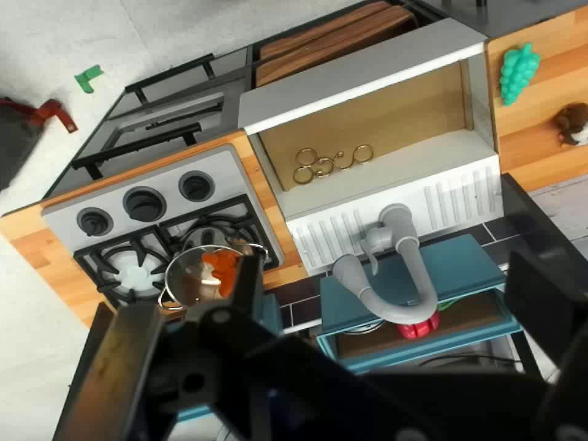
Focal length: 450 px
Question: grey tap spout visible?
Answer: Yes

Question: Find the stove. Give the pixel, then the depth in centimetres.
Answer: (173,207), 65.6 centimetres

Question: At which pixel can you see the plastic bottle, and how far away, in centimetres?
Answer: I'd need a view that shows the plastic bottle, and this one doesn't.

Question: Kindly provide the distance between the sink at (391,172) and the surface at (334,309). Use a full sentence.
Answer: In the real scene, the sink at (391,172) and the surface at (334,309) are separated by 23.3 centimetres, point to point.

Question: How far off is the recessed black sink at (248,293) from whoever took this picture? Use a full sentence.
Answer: I don't see the recessed black sink anywhere in the frame.

